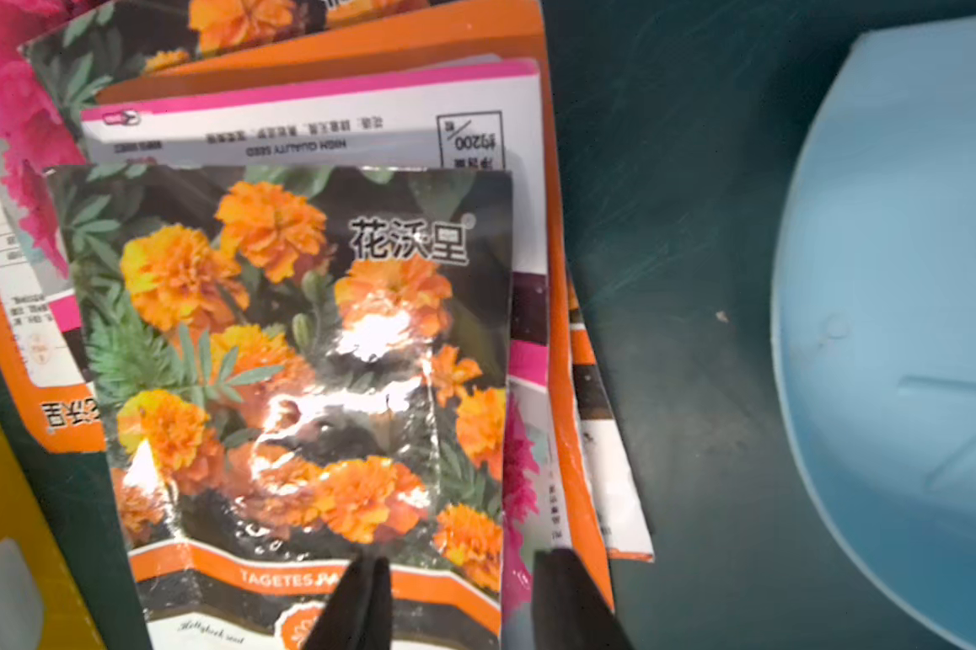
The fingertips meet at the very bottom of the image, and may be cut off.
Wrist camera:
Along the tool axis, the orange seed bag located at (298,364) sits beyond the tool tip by two inches.
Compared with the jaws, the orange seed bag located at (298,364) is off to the left.
